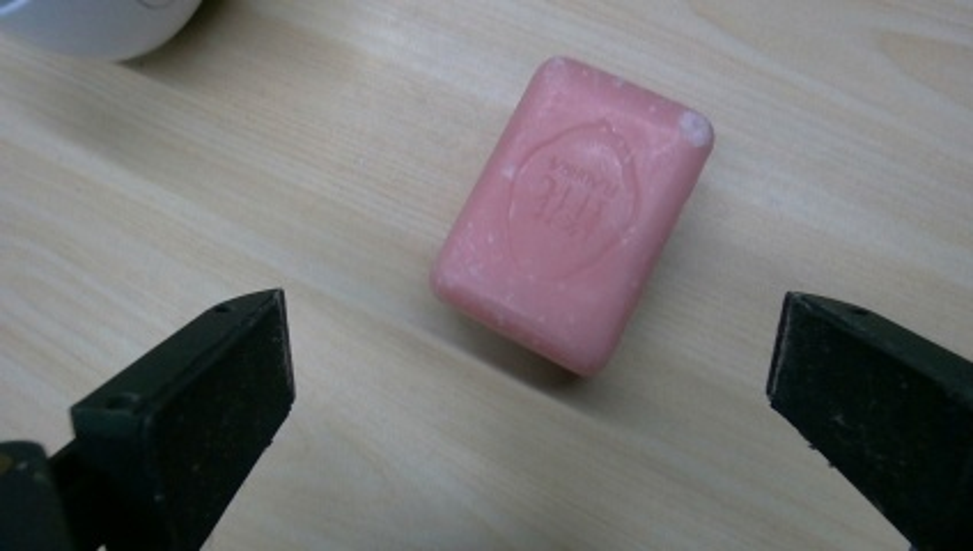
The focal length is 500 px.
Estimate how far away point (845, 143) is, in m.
0.148
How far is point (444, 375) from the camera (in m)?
0.154
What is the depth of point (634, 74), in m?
0.159
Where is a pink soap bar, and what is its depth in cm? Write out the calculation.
Pixel: (570, 212)
Edge pixels: (508, 337), (634, 84)
Size in pixels = √((634 - 508)² + (337 - 84)²) = 283 px
Actual size ≈ 7.4 cm
Distance from the camera = focal length · actual size / size in pixels = 500 · 7.4 / 283 = 13.1 cm
